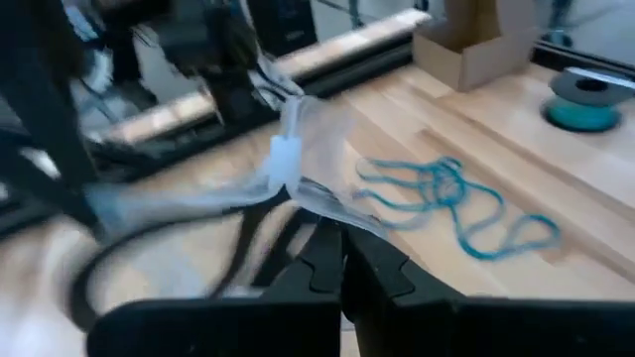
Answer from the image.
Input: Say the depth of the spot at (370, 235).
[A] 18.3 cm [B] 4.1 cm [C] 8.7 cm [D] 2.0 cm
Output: C
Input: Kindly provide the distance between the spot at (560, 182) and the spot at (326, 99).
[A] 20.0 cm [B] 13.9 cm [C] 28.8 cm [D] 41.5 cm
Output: C
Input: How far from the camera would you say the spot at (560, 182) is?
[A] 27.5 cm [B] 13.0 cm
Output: A
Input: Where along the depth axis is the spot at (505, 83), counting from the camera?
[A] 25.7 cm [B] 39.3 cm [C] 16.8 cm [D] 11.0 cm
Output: B
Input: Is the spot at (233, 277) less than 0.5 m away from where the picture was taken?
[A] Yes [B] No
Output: A
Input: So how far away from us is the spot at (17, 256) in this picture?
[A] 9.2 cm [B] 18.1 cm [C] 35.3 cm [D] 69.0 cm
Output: C
